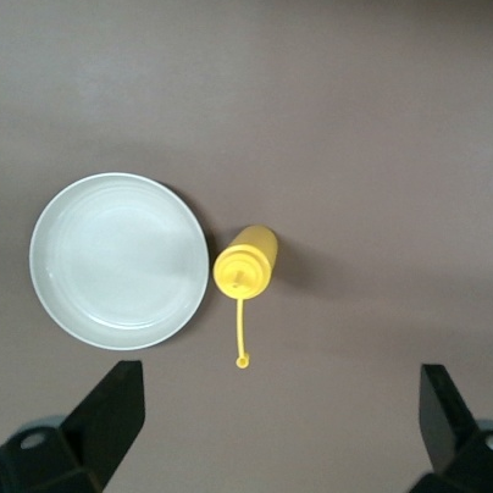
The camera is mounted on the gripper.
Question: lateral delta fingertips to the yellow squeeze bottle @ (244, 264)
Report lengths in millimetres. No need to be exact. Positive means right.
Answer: -46

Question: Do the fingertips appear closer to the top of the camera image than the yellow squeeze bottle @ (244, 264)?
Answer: no

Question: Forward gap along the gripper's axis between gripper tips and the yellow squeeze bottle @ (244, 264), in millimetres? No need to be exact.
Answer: 223

